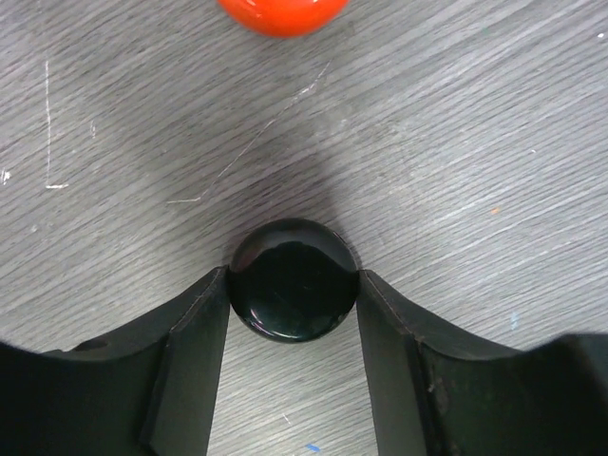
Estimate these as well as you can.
Find the distance between the spot at pixel (x=543, y=230) and the camera. Answer in centimetres. Just the number. Answer: 15.2
Estimate the true distance between the spot at pixel (x=595, y=328) and the spot at pixel (x=344, y=212). Answer in centimetres. Just the number. Answer: 13.1
How much farther into the scene does the spot at pixel (x=595, y=328) lie than the spot at pixel (x=266, y=133) in centimetres? Just the number. Answer: 3.4
Estimate the distance from the camera to the spot at pixel (x=344, y=212). Answer in centimetres. Just the number. Answer: 14.6
